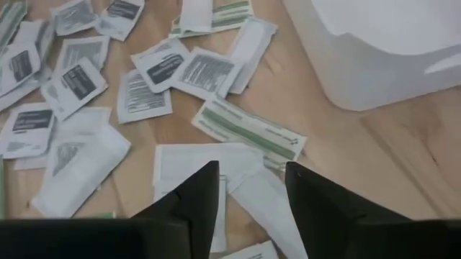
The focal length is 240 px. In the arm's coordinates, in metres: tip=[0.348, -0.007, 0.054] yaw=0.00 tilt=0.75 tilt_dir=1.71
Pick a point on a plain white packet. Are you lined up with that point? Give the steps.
Plain white packet: at (60, 198)
Going straight down, the gripper lands at: (263, 189)
Gap right in the image ≈ -0.162 m
Gap up in the image ≈ -0.006 m
Image right, in the arm's axes = (cos(yaw), sin(yaw)) = (cos(0.00), sin(0.00)) = (1.000, 0.000)
Image up, in the arm's axes = (-sin(yaw), cos(yaw)) = (0.000, 1.000)
Move = gap right · image right + gap up · image up = -0.162 · (1.000, 0.000) + (-0.006) · (0.000, 1.000) = (-0.162, -0.006) m
New position = tip + move = (0.348, -0.007) + (-0.162, -0.006) = (0.186, -0.013) m
Length of the move = √((-0.162)² + (-0.006)²) = 0.162 m
Lined up (within 0.02 m)? 0.162 ≥ 0.02, so no
